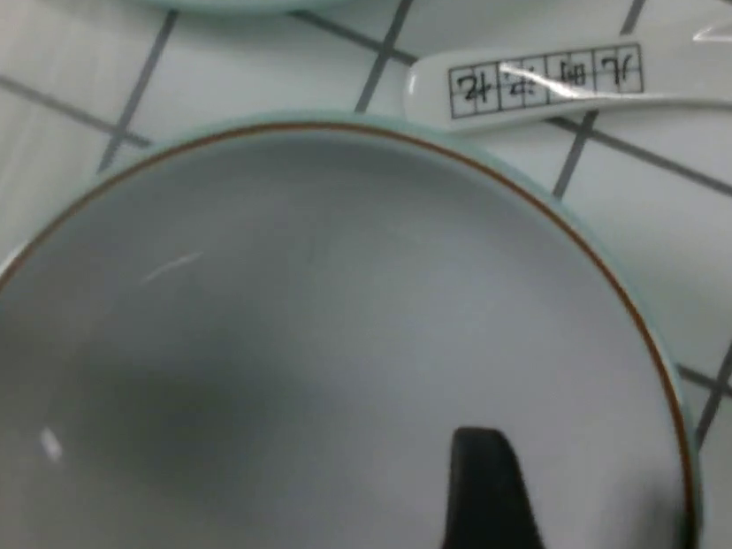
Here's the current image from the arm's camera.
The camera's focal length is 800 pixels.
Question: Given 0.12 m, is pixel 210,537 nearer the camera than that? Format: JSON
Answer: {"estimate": false}

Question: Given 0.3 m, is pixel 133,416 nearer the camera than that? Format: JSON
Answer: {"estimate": true}

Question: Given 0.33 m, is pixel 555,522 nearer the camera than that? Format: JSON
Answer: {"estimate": true}

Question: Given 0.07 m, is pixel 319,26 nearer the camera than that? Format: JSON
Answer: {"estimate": false}

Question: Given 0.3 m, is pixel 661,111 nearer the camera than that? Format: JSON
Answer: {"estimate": true}

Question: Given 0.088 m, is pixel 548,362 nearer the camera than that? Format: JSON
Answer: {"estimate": false}

